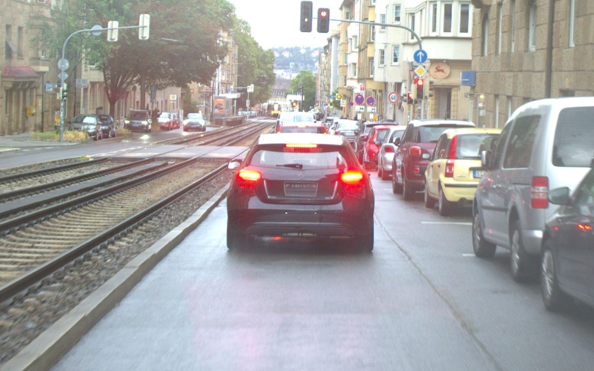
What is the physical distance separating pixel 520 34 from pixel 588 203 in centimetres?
3535

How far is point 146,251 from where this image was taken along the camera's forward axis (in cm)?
1627

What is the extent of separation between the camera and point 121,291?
470 inches

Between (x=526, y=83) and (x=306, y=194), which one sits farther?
(x=526, y=83)

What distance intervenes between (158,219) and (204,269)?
7285 mm

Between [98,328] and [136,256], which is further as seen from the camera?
[136,256]

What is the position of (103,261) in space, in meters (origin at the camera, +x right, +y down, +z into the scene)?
(-2.14, 0.83, 15.50)

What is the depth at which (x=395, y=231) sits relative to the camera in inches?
778

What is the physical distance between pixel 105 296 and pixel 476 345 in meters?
3.75

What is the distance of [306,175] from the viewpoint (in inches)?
630

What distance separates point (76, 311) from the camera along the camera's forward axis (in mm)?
11101

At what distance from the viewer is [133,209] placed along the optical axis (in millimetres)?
24256

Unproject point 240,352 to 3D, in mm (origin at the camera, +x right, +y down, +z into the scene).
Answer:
(-386, 1132, 9603)

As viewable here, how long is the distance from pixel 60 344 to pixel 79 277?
4830 millimetres

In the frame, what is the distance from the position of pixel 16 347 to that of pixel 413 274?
5.73 meters

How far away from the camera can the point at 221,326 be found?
1082 cm

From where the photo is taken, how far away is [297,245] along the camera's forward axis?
16054 millimetres

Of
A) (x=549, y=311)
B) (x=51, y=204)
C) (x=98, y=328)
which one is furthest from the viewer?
(x=51, y=204)

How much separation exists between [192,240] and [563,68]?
21.7m

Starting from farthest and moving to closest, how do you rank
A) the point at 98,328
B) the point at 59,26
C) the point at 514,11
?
the point at 59,26 > the point at 514,11 > the point at 98,328

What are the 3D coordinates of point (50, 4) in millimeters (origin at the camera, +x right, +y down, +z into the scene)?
(-13132, -9607, 74744)

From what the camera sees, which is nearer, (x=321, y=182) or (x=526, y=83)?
(x=321, y=182)

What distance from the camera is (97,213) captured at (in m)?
22.9
